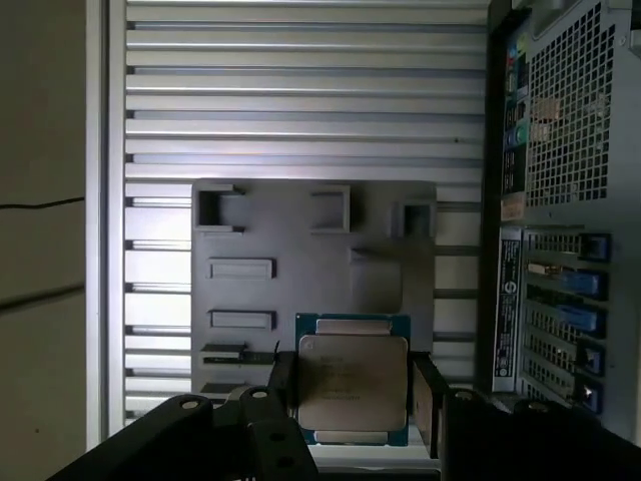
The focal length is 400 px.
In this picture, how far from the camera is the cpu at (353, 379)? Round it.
15 centimeters
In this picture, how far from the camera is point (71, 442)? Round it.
124 centimeters
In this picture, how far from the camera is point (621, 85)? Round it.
20 centimeters
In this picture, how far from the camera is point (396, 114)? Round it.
35 centimeters
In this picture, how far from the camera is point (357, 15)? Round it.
35 centimeters
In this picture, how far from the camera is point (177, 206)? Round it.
36 centimeters
